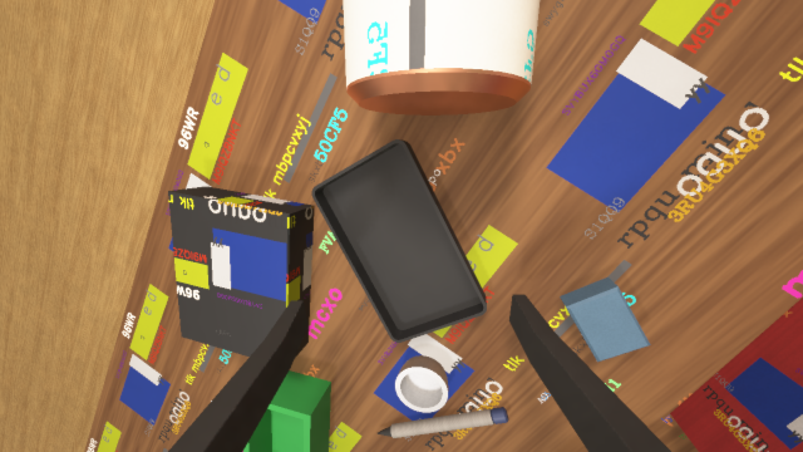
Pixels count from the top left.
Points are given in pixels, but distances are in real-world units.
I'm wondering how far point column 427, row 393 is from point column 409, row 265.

8.3 cm

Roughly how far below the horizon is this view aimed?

71°

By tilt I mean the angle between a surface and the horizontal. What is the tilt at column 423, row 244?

0°

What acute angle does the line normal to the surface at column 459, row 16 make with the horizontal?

75°

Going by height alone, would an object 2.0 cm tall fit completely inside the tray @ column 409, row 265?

no

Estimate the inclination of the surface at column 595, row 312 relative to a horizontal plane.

0°

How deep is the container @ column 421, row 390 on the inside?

0.9 cm

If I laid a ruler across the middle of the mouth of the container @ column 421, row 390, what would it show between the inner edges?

2.5 cm

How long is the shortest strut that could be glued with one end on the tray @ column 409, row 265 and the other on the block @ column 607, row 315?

3.6 cm

